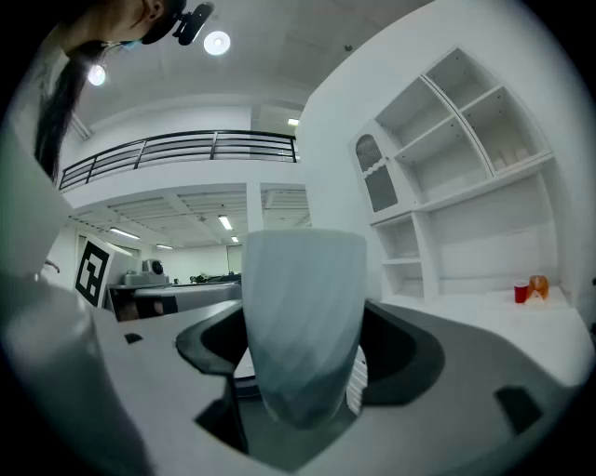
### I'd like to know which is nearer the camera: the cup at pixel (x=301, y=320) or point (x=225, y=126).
The cup at pixel (x=301, y=320)

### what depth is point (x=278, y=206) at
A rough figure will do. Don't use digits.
One hundred forty-four inches

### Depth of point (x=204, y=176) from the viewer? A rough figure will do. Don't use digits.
Seventy inches

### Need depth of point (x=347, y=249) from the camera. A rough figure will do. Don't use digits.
Three inches

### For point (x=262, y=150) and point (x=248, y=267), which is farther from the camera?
Point (x=262, y=150)

